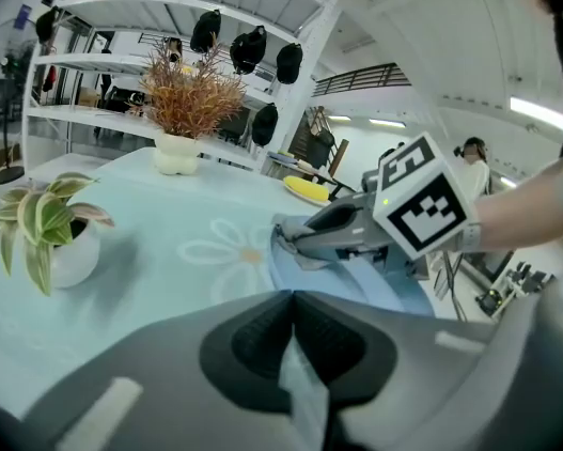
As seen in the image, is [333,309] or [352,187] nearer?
[333,309]

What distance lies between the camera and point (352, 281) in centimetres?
21.7

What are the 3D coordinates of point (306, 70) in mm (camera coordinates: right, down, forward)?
(199, -1327, 1006)

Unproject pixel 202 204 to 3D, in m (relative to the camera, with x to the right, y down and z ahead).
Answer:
(-0.129, -0.032, 0.246)

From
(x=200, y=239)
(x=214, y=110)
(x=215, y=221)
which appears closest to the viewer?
(x=200, y=239)

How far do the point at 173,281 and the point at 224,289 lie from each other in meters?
0.046

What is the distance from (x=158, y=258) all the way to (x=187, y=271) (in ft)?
0.107

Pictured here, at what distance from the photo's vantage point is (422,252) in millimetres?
112

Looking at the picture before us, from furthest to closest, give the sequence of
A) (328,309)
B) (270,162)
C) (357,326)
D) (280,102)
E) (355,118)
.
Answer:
1. (355,118)
2. (270,162)
3. (280,102)
4. (328,309)
5. (357,326)

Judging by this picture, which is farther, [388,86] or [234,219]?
[388,86]

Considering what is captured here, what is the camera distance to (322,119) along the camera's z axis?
4.458m

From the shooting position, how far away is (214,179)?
0.357 metres

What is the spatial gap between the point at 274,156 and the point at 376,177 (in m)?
1.043

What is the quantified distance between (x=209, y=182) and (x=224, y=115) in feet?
0.481

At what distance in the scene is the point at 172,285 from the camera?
122mm

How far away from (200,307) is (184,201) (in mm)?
177

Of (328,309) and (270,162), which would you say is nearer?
(328,309)

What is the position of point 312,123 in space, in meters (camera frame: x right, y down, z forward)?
(1.021, -3.403, 4.679)

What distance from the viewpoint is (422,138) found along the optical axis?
0.102 m

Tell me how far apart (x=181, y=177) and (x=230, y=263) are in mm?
238

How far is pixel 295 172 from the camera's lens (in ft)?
4.085

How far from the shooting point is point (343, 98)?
370.9cm

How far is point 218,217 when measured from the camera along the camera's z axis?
0.235 metres
